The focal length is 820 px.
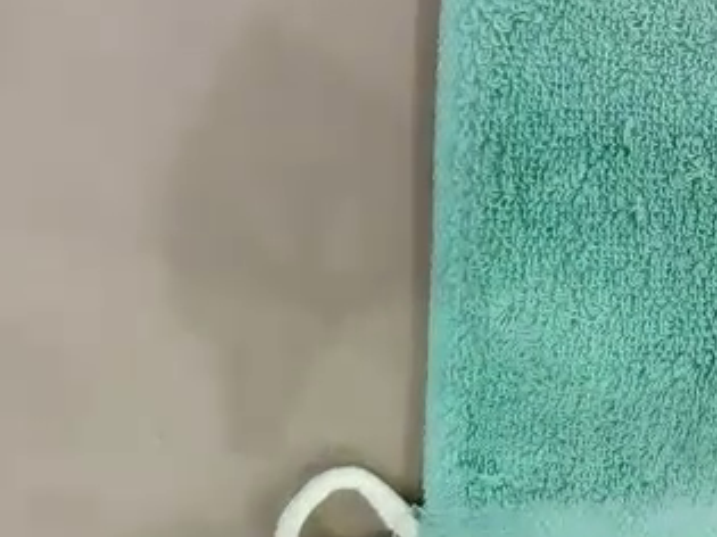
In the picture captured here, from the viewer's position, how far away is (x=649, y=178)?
5.88 inches

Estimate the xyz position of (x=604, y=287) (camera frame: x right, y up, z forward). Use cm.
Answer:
(4.7, -0.3, 15.5)

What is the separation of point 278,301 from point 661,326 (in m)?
0.08

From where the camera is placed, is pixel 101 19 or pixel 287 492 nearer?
pixel 101 19

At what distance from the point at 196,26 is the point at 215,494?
95mm

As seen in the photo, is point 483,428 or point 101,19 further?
point 483,428

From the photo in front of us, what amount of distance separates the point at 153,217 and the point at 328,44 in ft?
0.15

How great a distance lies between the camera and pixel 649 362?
0.16 m

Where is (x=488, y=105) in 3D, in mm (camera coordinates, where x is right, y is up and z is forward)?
(23, 30, 146)

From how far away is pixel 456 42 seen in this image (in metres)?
0.14

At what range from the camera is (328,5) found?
14.3 cm

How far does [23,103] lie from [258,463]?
8.6cm

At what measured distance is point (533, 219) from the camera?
0.499 feet

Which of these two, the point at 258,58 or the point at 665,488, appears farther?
the point at 665,488

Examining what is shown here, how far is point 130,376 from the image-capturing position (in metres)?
0.16

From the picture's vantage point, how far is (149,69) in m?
0.15

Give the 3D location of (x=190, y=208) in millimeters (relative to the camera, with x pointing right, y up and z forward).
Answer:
(-31, 12, 153)

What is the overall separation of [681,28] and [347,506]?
118 millimetres

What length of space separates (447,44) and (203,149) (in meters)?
0.05

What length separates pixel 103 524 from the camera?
17.3cm

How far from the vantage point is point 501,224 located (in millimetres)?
152
